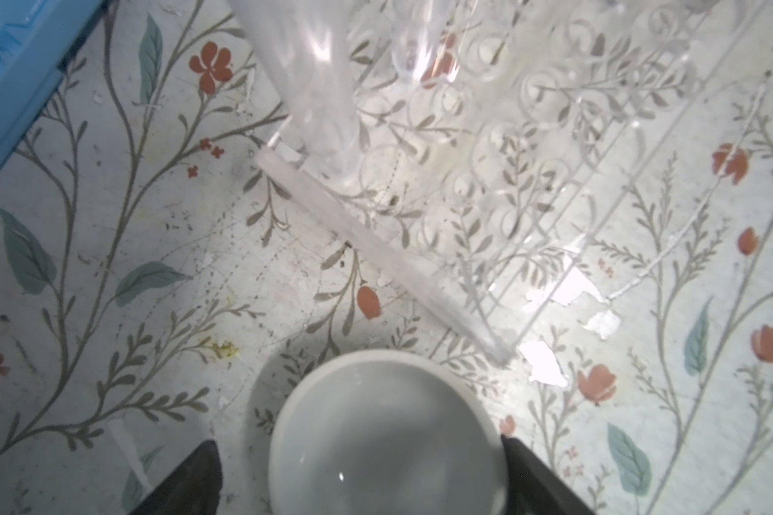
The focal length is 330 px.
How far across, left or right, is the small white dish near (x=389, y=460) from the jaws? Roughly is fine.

1 centimeter right

